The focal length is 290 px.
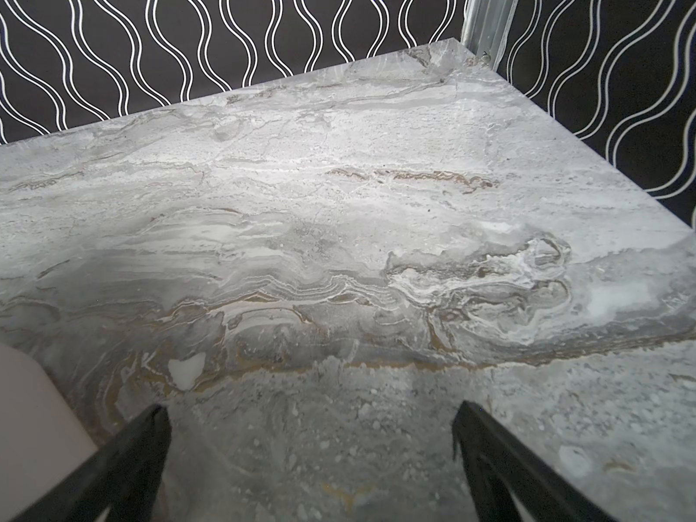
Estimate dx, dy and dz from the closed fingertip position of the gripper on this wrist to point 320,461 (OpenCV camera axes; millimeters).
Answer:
(-2, 31, 31)

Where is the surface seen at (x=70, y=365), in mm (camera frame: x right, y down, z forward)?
(-159, 56, 151)

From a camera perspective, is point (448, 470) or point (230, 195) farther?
point (230, 195)

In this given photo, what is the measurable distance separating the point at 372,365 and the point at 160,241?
6.71 inches

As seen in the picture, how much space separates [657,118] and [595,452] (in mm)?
220

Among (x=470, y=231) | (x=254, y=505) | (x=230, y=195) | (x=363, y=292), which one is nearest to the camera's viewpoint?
(x=254, y=505)

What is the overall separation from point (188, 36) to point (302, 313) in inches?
14.03

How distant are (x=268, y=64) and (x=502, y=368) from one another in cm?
39.2

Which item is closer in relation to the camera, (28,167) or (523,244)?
(523,244)

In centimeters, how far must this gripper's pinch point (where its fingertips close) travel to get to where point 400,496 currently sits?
5.5

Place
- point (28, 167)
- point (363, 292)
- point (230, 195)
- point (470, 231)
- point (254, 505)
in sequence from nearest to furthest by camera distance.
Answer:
point (254, 505)
point (363, 292)
point (470, 231)
point (230, 195)
point (28, 167)

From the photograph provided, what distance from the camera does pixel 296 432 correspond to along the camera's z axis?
13.3 centimetres

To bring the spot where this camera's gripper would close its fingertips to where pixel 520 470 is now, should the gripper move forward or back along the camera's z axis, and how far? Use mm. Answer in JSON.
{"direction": "back", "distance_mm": 22}

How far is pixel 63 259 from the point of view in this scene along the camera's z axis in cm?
19.5

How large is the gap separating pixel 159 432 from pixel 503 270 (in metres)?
0.179

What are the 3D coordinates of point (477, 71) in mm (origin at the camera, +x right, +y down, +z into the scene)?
(134, -185, 320)

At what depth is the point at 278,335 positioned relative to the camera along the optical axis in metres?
0.159

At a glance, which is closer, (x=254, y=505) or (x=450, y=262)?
(x=254, y=505)

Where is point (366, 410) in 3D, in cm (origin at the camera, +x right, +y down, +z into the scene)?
(0.7, 6.4, 13.8)

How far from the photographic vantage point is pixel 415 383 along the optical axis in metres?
0.144

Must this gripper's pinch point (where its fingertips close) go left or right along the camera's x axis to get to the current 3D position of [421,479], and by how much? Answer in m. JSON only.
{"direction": "right", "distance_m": 0.039}

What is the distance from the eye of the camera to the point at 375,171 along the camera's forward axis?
23.2cm

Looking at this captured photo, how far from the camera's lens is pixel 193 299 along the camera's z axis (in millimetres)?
173

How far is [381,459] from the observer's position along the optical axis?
0.127 m

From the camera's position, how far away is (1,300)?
17.7 cm

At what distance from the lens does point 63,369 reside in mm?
150

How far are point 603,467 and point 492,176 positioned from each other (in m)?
0.164
